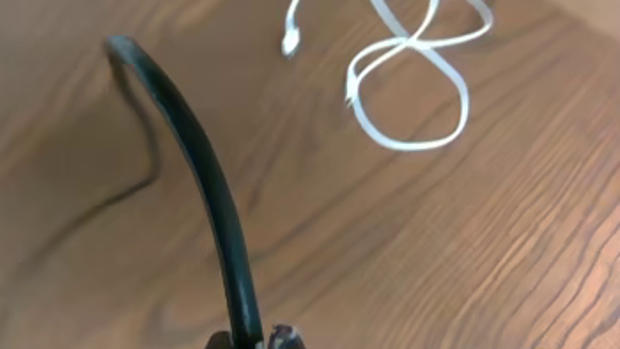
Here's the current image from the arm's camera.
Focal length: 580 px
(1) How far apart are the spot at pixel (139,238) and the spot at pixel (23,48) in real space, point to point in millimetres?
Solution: 238mm
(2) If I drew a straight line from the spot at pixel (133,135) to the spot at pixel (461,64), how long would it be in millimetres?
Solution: 305mm
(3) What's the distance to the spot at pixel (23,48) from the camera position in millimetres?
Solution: 535mm
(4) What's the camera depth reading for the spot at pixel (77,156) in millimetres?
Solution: 488mm
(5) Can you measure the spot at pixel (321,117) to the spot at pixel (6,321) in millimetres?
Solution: 311mm
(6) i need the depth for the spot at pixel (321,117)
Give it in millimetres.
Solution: 516mm
